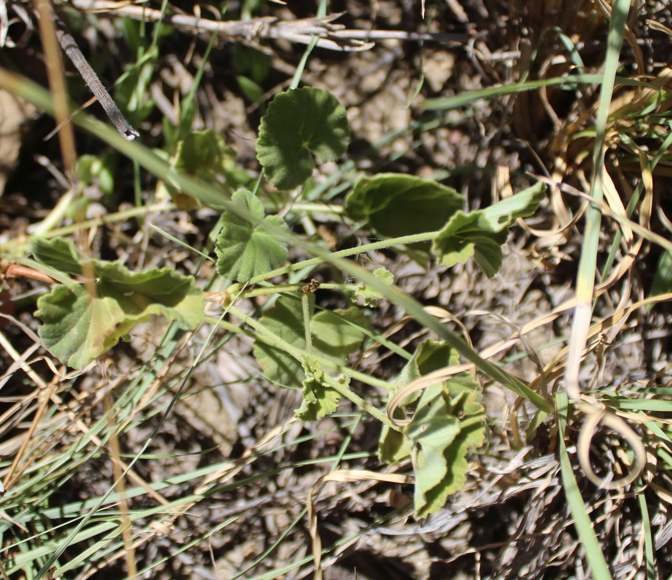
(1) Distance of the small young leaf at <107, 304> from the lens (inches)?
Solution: about 6.8 in
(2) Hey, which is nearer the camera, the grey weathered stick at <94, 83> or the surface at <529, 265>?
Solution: the grey weathered stick at <94, 83>
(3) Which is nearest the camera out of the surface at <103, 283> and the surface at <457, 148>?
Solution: the surface at <103, 283>
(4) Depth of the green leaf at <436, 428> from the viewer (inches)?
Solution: about 6.6 in
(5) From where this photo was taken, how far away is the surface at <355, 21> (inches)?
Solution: about 8.8 in
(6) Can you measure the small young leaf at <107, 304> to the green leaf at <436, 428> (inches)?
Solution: about 3.0 in
